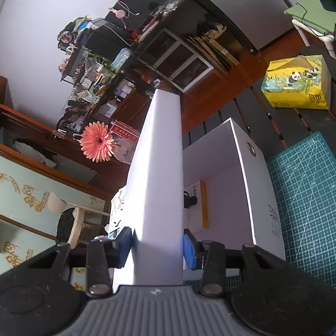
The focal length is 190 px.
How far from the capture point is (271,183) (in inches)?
11.65

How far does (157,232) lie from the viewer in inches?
4.46

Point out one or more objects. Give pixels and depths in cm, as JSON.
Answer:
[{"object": "yellow tissue pack", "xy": [297, 82], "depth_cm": 26.3}, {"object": "lid", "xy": [160, 168], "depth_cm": 14.4}]

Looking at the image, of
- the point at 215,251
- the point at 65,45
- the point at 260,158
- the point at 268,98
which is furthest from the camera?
the point at 65,45

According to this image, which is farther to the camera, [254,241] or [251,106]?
[251,106]

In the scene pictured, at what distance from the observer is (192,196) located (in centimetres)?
40.8

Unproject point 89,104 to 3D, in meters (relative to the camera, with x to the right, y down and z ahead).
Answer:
(-0.920, -0.768, 2.070)

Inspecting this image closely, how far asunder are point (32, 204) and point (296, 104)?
215.6cm

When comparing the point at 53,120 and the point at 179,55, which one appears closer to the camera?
the point at 179,55

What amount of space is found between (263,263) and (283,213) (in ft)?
0.779

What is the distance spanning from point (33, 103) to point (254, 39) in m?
2.857

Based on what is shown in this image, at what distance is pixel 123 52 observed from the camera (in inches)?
52.84

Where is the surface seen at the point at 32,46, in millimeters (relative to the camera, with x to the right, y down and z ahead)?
(-1593, -1562, 1556)

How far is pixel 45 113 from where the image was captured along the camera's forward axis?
237.4cm

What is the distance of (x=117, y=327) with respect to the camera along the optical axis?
0.036 metres

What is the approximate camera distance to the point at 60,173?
195.1 cm

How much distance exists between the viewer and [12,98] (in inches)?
83.13

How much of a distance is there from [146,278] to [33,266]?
63 mm
